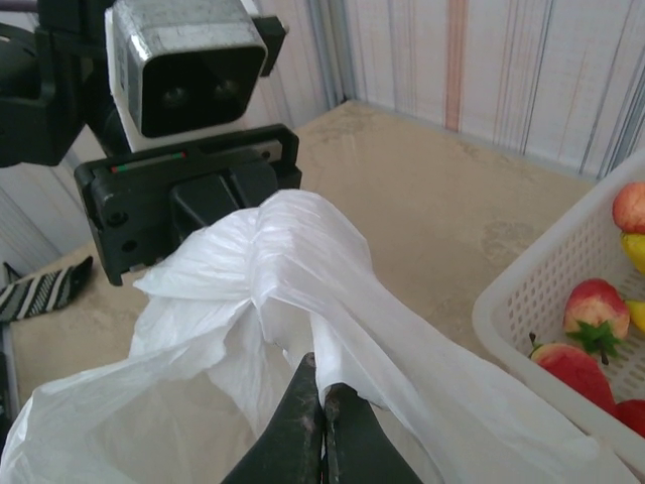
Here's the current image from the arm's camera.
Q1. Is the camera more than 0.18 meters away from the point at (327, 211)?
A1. No.

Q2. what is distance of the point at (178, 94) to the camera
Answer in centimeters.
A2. Roughly 12.6 centimeters.

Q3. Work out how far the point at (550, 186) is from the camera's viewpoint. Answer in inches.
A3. Roughly 21.1 inches.

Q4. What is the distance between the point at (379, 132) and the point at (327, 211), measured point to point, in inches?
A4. Roughly 25.6 inches.

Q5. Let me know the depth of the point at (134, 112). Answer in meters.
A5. Roughly 0.130 meters.

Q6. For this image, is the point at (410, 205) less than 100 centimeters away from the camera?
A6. Yes.

